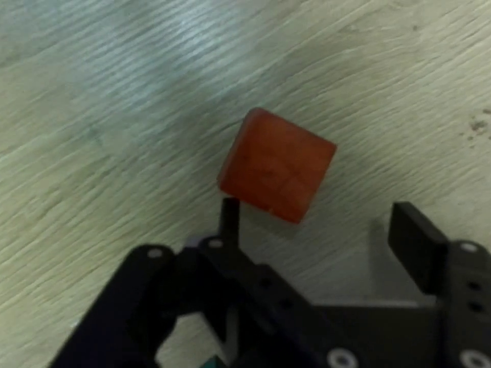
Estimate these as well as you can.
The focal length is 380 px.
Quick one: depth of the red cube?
16.1 centimeters

